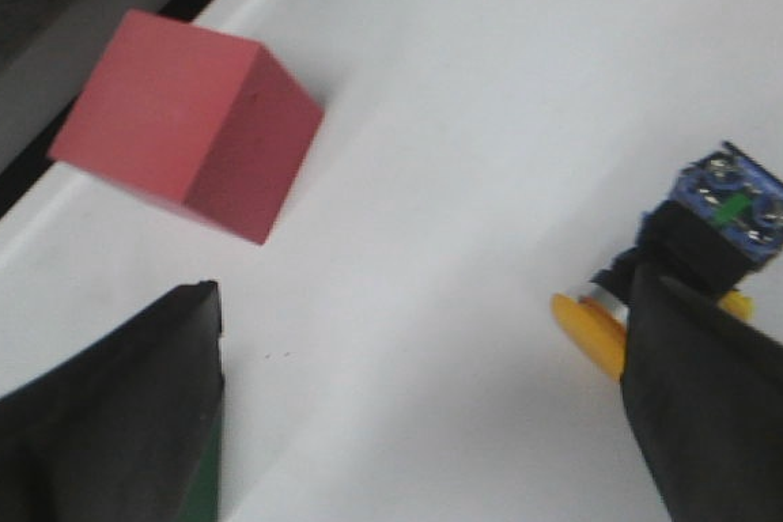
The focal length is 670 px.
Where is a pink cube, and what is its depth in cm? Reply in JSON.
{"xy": [189, 117], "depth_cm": 22.5}
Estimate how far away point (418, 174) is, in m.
0.264
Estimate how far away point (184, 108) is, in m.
0.227
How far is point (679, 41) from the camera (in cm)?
25.4
